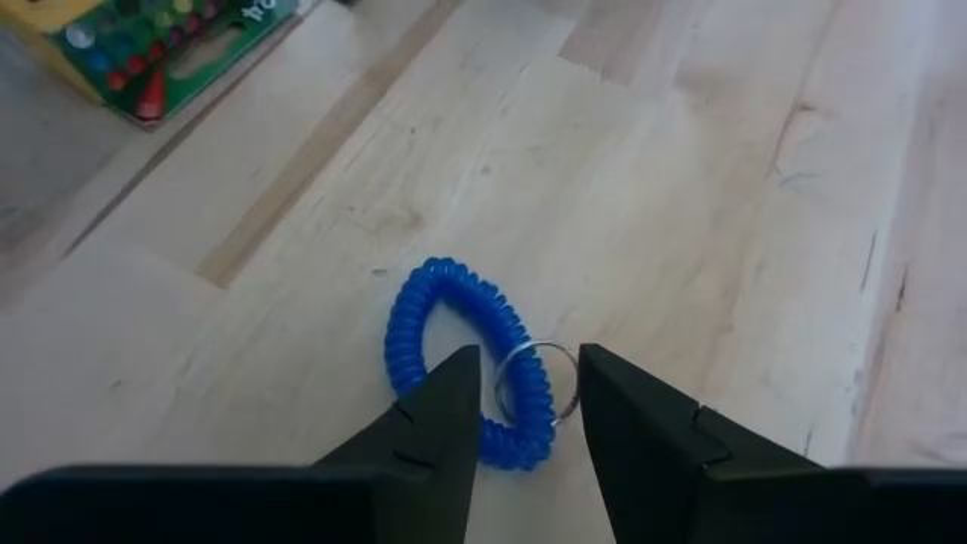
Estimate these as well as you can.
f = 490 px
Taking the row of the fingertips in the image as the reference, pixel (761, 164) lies above it.
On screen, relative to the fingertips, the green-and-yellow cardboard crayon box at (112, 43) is higher.
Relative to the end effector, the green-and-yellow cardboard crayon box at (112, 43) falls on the left.
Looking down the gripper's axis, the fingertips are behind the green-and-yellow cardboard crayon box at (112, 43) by 6.3 centimeters.
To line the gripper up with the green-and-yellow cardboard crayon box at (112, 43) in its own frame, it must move 7.2 centimeters up.
